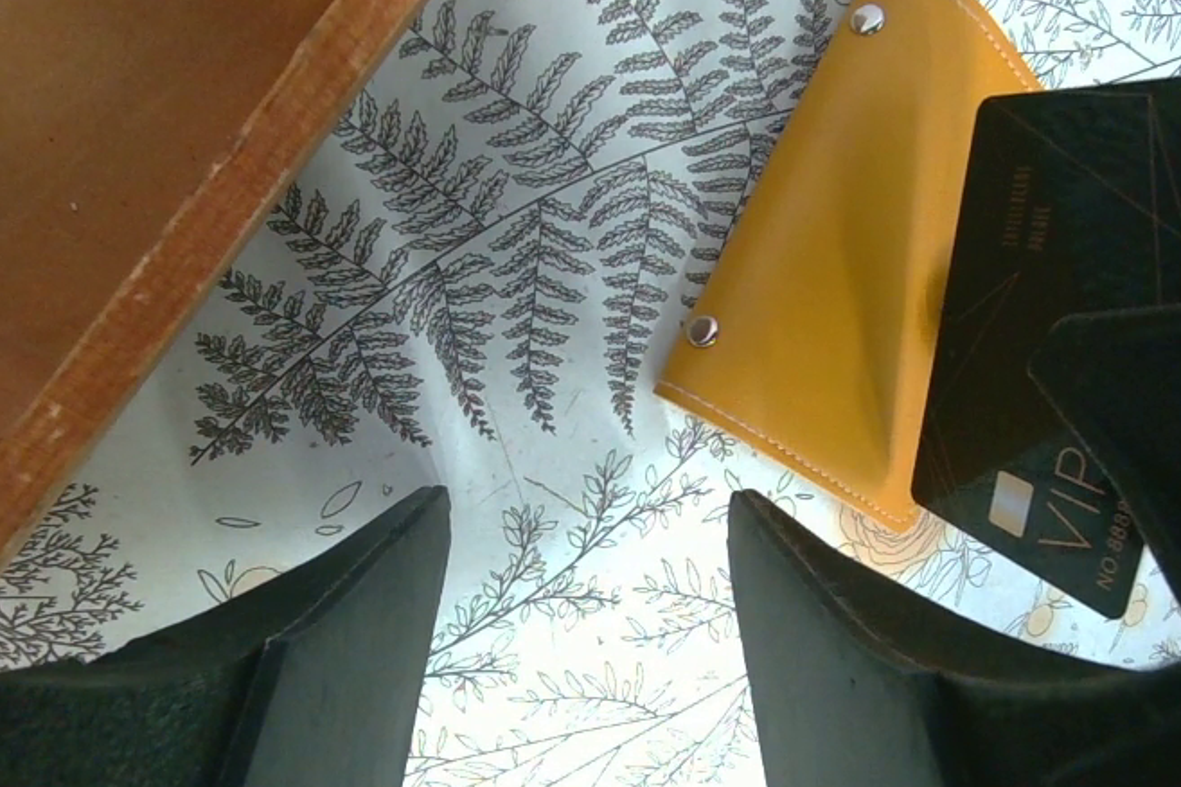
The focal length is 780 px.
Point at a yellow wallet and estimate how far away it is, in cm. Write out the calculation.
Location: (800, 356)
Opposite edges: (782, 460), (1000, 28)
Size in the image = √((1000 − 782)² + (460 − 28)²) = 484 px
Physical size ≈ 10.3 cm
Distance from the camera = focal length × physical size / size in the image = 780 × 10.3 / 484 = 16.6 cm
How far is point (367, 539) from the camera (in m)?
0.11
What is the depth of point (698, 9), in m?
0.15
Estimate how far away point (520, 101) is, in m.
0.14
